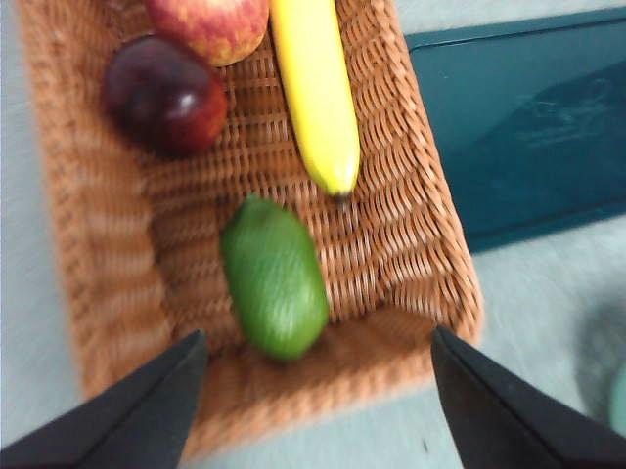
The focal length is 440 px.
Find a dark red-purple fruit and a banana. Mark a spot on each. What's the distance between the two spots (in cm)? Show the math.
Dark red-purple fruit: at (160, 94), depth ~ 22.0 cm
Banana: at (315, 88), depth ~ 25.8 cm
Difference in the image plane ~ 7.7 cm
Depth difference = 25.8 - 22.0 = 3.8 cm
Distance = sqrt(difference in the image plane**2 + depth difference**2) = sqrt(7.7**2 + 3.8**2) = 8.6 cm
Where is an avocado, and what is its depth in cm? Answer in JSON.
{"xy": [274, 277], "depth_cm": 21.7}
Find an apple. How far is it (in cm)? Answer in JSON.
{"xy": [211, 21], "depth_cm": 23.4}
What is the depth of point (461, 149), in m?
0.32
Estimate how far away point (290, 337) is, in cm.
21.9
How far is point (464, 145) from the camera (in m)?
0.32
